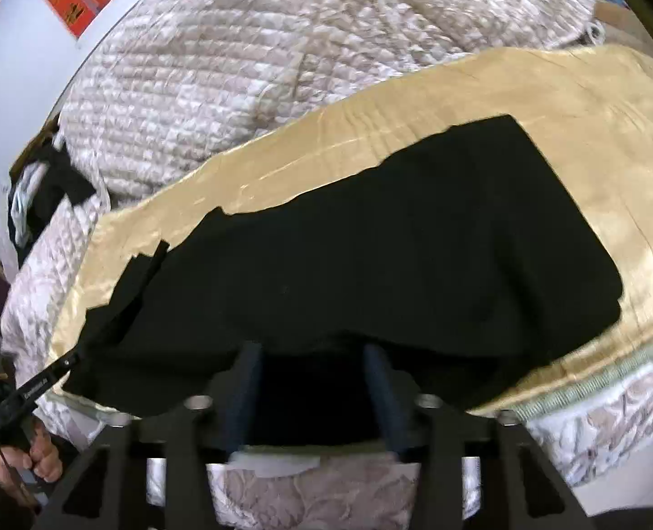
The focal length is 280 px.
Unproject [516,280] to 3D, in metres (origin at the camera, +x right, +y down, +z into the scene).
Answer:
(0.092, 0.006, 0.112)

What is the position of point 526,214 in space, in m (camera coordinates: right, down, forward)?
(0.111, -0.029, 0.122)

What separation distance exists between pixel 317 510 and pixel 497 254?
171mm

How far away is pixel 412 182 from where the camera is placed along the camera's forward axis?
0.578ft

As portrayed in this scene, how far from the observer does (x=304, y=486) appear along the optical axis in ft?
0.394

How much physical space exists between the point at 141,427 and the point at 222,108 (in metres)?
0.557

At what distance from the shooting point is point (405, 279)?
0.137 metres

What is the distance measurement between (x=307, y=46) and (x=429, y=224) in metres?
0.427

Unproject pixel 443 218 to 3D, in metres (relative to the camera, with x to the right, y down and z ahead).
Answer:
(0.068, -0.027, 0.151)

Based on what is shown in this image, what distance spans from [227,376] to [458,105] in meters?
0.331

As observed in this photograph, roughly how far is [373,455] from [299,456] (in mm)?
42

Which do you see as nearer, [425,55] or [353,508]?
[353,508]

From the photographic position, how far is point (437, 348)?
11.1 cm

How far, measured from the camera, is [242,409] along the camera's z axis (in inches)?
2.87

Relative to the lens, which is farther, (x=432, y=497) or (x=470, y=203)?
(x=470, y=203)

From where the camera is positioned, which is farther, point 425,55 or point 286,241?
point 425,55

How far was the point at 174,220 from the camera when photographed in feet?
1.312

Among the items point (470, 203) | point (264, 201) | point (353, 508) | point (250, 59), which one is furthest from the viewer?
point (250, 59)

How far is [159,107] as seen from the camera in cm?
45.3

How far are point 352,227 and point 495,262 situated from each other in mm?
88

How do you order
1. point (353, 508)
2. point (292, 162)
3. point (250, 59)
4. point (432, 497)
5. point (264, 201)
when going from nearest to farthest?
point (432, 497), point (353, 508), point (264, 201), point (292, 162), point (250, 59)

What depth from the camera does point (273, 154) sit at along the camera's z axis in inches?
14.64

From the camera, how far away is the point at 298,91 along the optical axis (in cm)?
44.4
